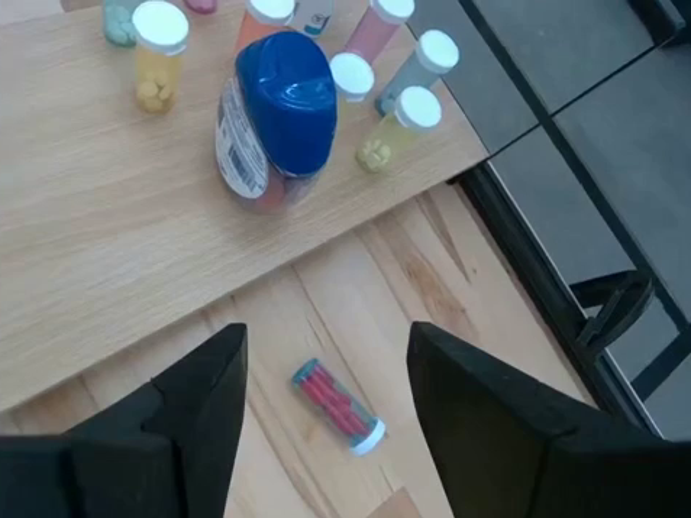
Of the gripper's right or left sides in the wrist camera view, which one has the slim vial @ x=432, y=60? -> right
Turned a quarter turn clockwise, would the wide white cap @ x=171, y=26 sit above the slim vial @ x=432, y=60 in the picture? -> yes
